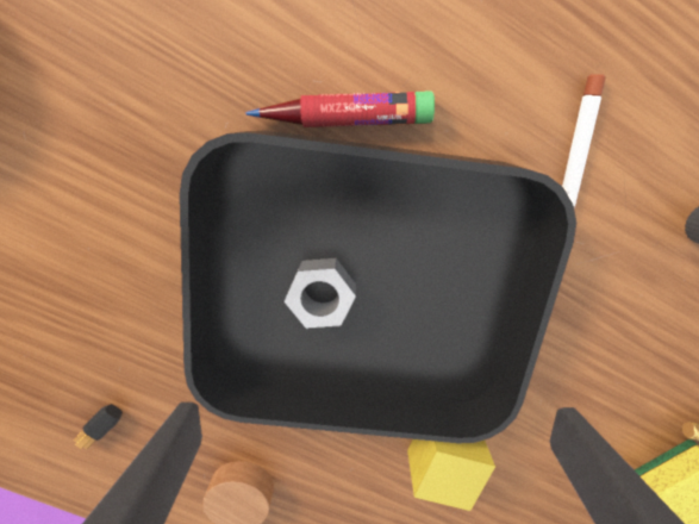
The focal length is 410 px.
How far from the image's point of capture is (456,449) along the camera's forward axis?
27.6cm

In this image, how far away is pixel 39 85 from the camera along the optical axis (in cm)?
24.0

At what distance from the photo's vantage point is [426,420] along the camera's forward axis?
0.928ft

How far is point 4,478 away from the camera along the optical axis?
33.9 cm

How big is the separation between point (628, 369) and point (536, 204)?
0.151 meters

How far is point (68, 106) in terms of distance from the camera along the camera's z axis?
0.244m

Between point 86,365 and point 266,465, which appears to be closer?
point 86,365

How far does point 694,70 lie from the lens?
0.228 meters

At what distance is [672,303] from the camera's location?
27.6 cm

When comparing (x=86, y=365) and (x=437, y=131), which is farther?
(x=86, y=365)

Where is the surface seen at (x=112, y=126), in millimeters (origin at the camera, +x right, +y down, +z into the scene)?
(-139, -79, 247)

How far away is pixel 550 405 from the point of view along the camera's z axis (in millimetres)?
306

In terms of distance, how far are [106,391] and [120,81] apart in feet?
0.710

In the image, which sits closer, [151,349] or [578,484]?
[578,484]

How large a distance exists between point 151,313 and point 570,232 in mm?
271

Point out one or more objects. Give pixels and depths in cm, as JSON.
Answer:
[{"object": "block", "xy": [449, 472], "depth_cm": 27.4}, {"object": "plug", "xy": [98, 425], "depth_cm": 30.4}, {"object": "nut", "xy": [320, 310], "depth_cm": 26.8}, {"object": "tray", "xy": [410, 264], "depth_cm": 26.8}, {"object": "marker", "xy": [353, 110], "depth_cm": 22.4}, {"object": "cylinder", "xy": [238, 496], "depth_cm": 31.4}]

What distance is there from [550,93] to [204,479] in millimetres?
375

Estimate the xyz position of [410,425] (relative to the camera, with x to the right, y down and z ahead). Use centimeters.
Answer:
(4.2, 11.2, 27.7)
